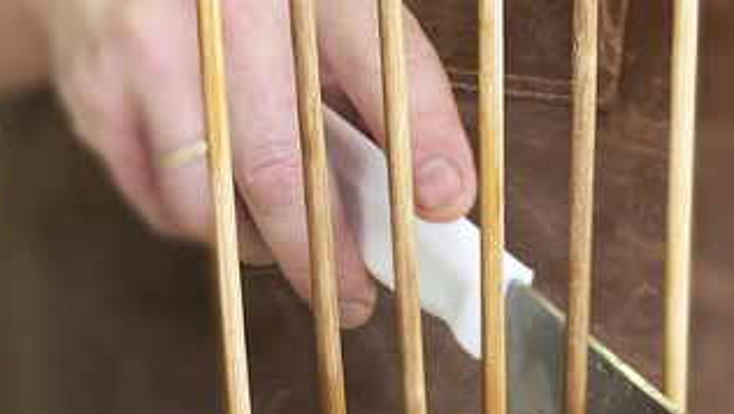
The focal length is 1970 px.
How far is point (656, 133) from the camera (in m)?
0.60
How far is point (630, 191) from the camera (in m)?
0.61
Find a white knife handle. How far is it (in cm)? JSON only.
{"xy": [430, 238], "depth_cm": 58.0}
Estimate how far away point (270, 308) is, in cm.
57.5
